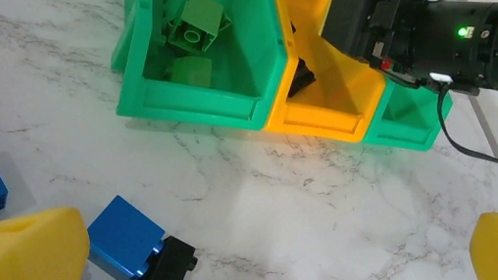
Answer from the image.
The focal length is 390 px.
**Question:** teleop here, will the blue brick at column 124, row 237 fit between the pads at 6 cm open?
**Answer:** yes

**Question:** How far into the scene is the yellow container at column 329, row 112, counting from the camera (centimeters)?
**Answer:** Roughly 36.1 cm.

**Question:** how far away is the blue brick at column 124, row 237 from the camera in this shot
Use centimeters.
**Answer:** 22.7 cm from the camera.

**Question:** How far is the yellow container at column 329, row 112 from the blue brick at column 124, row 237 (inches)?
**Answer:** Roughly 8.2 in in a straight line.

